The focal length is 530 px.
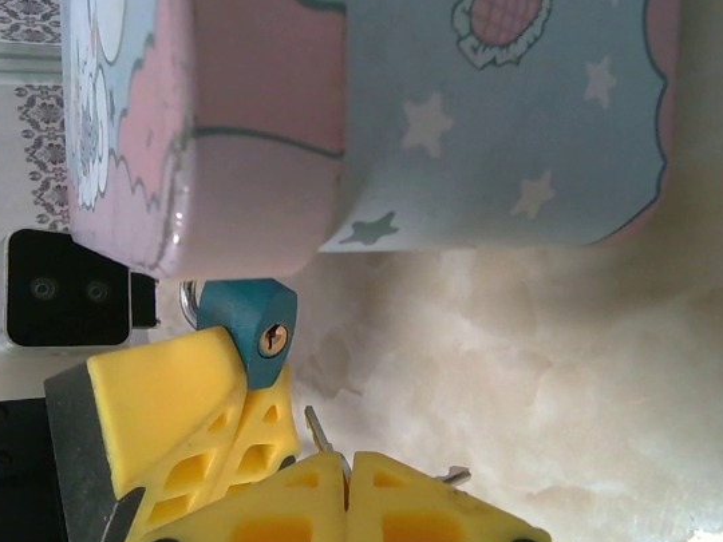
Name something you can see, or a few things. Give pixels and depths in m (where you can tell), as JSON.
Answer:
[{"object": "small teal padlock", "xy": [245, 312], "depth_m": 0.118}, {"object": "thin silvery key", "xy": [315, 427]}]

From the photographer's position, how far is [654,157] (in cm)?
7.9

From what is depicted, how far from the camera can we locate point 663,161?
3.18 inches

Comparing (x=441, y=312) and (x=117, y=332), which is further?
(x=117, y=332)

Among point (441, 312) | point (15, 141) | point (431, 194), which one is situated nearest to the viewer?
point (431, 194)

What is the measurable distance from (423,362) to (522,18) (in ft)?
0.387

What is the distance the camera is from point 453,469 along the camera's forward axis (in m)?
0.159

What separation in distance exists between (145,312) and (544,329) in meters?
0.150

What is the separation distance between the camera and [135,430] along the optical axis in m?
0.114

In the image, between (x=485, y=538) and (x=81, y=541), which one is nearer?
(x=485, y=538)

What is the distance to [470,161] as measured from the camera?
0.063m

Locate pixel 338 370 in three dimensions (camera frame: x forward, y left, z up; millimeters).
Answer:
(217, 10, -41)

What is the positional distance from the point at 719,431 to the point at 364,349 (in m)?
0.120

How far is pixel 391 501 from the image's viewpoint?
73mm

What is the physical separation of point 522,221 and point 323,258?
0.481 ft

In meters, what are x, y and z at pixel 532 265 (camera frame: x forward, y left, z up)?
(0.124, -0.040, 0.001)

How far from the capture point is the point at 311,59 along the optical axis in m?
0.047

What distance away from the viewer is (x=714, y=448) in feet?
0.308
